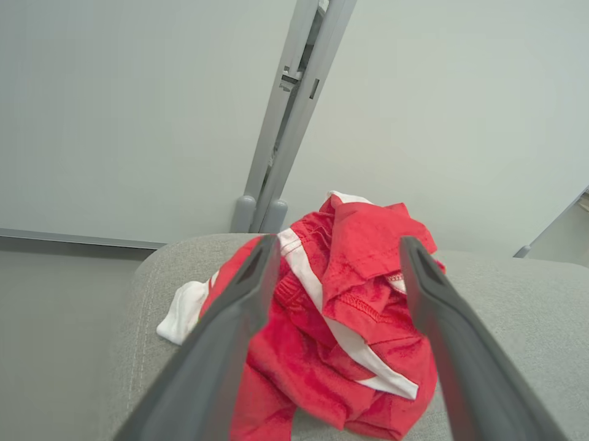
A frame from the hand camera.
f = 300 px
What's the z-distance of pixel (x=75, y=250) from the camera? In m, please.
Answer:
0.695
What's the z-distance of pixel (x=40, y=127) from the camera? In m, please.
Answer:
0.500
What's the z-distance of pixel (x=523, y=238) from the camera? In m, please.
Answer:
0.952
What's the z-distance of pixel (x=181, y=113) from the camera? In m, please.
Answer:
0.525
What's the z-distance of pixel (x=353, y=211) from the camera? In m, please.
Answer:
0.230
What's the z-distance of pixel (x=392, y=245) from the camera? In m, please.
Answer:
0.211
Along the viewing direction, how far away is pixel (x=24, y=182)? In m, please.
Answer:
0.551
